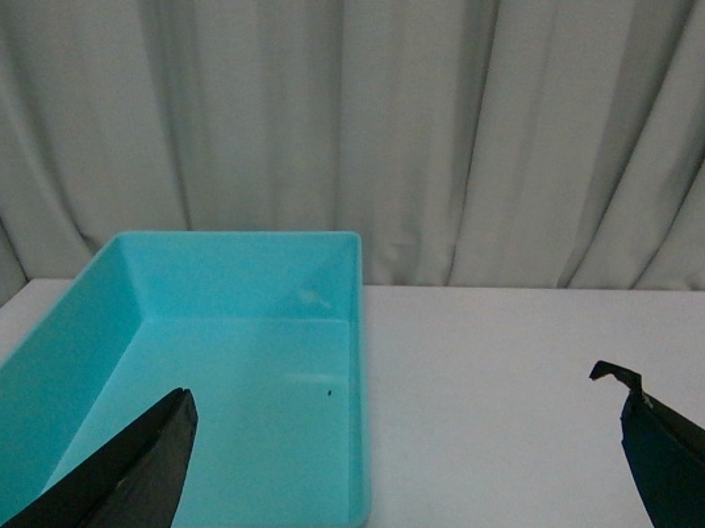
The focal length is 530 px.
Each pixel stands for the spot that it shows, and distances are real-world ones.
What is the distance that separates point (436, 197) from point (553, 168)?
0.385 feet

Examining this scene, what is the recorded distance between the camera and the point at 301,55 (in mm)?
472

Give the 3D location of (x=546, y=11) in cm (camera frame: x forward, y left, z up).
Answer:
(44.5, -16.3, 21.2)

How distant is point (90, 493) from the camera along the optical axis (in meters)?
0.069

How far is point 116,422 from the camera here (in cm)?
42.0

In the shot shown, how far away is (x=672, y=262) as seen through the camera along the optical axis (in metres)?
0.586

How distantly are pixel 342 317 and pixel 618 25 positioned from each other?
1.205ft

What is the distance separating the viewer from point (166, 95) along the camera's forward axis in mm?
490

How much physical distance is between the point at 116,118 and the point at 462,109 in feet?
1.060

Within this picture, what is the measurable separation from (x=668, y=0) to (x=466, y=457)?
42.4 cm

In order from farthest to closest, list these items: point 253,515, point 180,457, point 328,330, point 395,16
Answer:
point 328,330, point 395,16, point 253,515, point 180,457

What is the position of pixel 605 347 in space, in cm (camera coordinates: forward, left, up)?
(54.1, -26.3, -8.7)

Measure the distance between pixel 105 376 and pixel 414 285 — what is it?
0.346 meters

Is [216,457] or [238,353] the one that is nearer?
[216,457]

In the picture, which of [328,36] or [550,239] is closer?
[328,36]

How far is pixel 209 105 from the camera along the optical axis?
0.493 metres

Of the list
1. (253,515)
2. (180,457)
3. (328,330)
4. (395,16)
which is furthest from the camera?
(328,330)

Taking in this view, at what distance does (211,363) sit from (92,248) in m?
0.206

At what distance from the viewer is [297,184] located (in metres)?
0.532

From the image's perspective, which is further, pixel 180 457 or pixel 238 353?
pixel 238 353

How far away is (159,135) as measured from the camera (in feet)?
1.632

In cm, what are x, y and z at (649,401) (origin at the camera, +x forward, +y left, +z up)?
(9.2, -5.3, -2.4)

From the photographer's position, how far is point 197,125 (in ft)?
1.658
